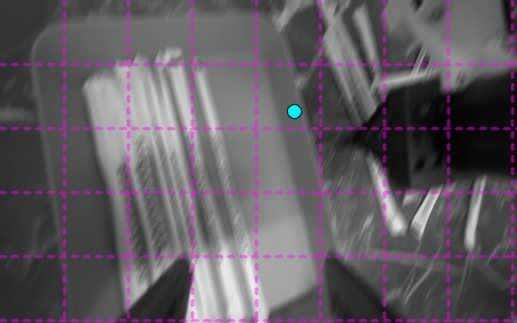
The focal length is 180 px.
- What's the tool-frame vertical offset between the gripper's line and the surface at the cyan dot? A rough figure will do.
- up by 5 cm
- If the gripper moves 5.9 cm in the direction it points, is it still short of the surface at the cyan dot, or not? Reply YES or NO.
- YES
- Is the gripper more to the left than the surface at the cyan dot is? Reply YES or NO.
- YES
